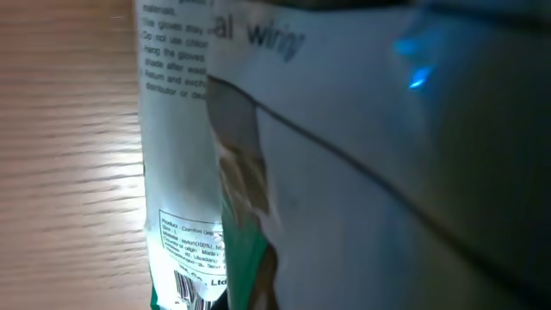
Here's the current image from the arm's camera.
the point at (46, 251) distance from lens (mm): 117
proximity winner the point at (77, 102) vs the point at (35, 270): point at (77, 102)
the point at (109, 155) depth value (mm): 106
the point at (18, 120) depth estimate (mm): 95
lens-to-point at (78, 39) distance (mm): 89
the point at (75, 62) depth from viewpoint (mm): 91
the point at (109, 155) to the point at (35, 270) straight line (mm): 67
